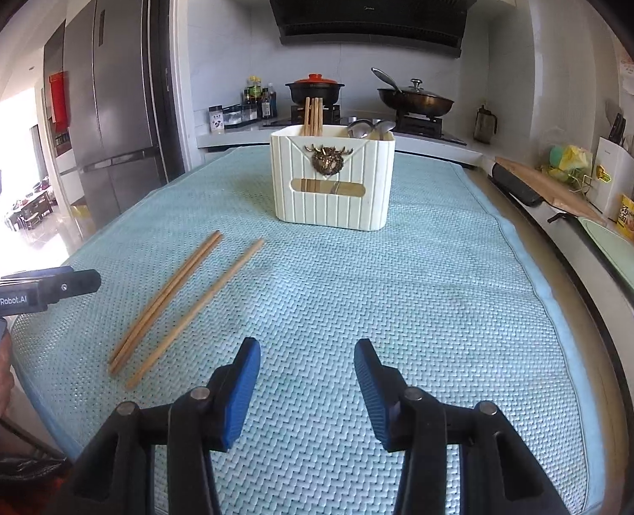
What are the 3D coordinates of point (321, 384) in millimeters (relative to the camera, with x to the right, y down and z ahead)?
(4, 92, 172)

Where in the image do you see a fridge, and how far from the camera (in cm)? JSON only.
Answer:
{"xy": [111, 122], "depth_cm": 80.6}

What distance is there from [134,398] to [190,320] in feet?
0.308

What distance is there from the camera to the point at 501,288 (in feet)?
0.842

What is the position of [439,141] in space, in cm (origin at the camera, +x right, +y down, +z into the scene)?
(41.3, -39.5, 74.5)

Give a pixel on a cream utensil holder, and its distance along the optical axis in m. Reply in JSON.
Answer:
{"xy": [332, 180], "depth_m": 0.317}

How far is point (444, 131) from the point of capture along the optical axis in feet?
3.394

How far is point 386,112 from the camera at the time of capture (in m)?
1.162

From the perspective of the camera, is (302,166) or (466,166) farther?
(466,166)

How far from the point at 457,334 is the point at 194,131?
1.029 m

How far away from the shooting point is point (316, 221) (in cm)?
35.6

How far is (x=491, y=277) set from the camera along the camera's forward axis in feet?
0.887

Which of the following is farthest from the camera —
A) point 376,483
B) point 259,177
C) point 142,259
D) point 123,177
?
point 123,177

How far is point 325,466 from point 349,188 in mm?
294

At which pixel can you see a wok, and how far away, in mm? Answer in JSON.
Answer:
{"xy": [415, 101], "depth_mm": 788}

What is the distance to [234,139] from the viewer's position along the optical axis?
33.18 inches

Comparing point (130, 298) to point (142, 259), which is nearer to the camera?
point (130, 298)

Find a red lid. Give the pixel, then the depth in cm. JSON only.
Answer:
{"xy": [315, 79], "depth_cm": 89.9}

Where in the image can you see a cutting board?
[542,189]

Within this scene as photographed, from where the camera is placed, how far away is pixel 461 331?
0.208 meters

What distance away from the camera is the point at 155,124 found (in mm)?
784

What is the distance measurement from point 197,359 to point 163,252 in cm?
20.1
